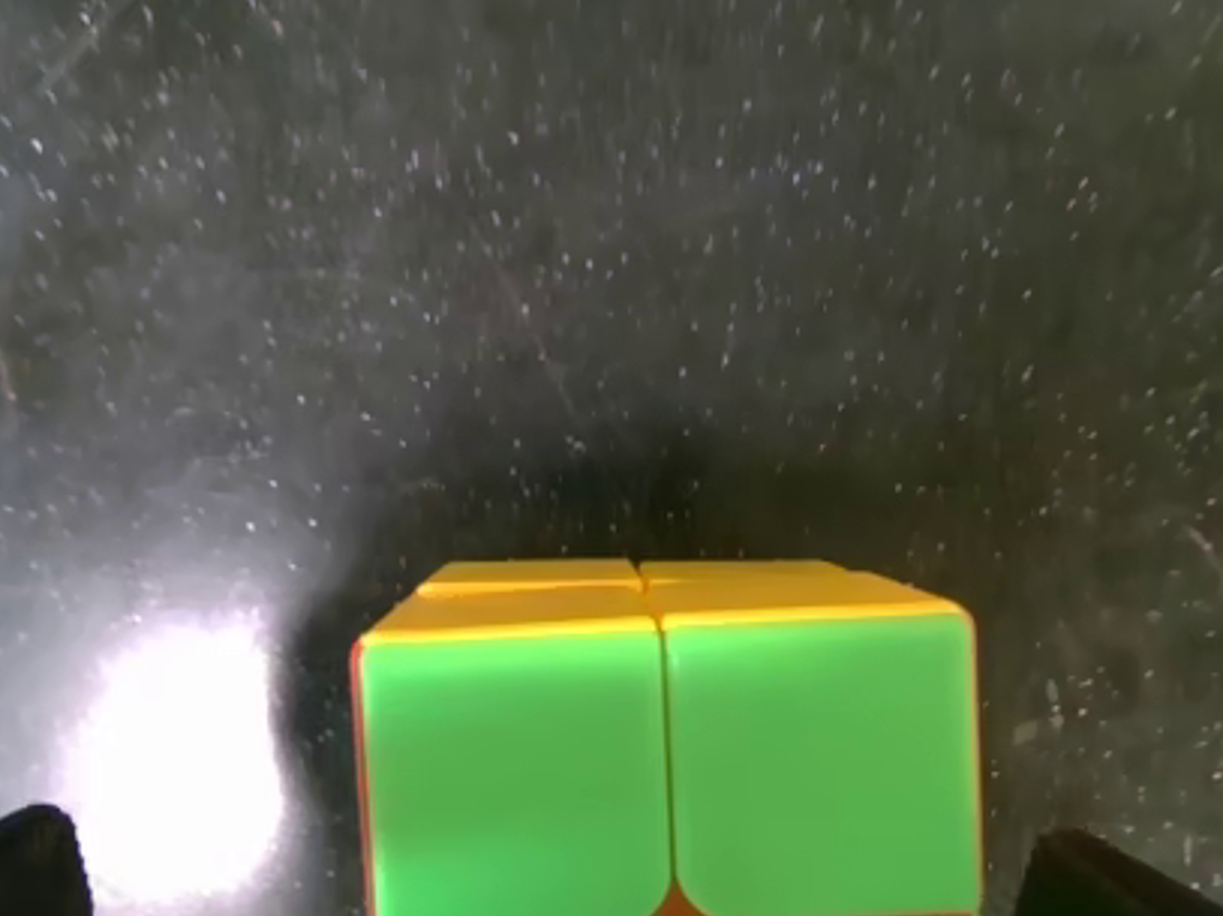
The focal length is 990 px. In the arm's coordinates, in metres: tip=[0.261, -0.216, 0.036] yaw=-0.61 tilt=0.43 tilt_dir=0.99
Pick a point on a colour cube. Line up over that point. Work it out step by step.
Colour cube: pixel (665, 740)
Spot straight below the gripper: (553, 836)
Offset right in the picture ≈ 0.009 m
Offset up in the picture ≈ 0.016 m
Picture right, in the arm's axes = (cos(yaw), sin(yaw)) = (cos(-0.61), sin(-0.61)) = (0.820, -0.573)
Picture up, in the arm's axes = (-sin(yaw), cos(yaw)) = (0.573, 0.820)
Move = offset right · picture right + offset up · picture up = 0.009 · (0.820, -0.573) + 0.016 · (0.573, 0.820) = (0.017, 0.008) m
New position = tip + move = (0.261, -0.216) + (0.017, 0.008) = (0.278, -0.208) m
Distance to move = √(0.017² + 0.008²) = 0.019 m
Lined up to begin with (within 0.02 m)? 0.019 < 0.02, so yes
